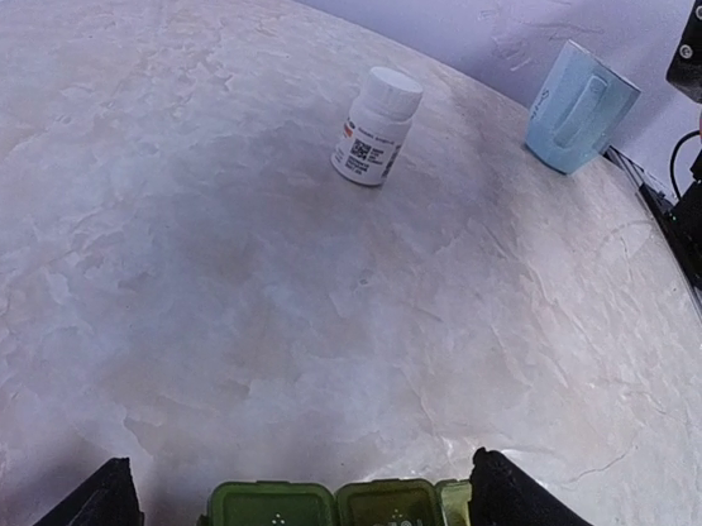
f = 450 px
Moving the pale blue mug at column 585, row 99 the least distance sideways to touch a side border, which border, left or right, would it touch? right
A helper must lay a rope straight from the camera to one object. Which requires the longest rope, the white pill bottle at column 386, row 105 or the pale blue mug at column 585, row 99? the pale blue mug
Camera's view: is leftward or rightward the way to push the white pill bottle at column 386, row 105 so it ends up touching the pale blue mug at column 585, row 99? rightward
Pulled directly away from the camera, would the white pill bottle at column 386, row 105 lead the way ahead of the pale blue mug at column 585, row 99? no
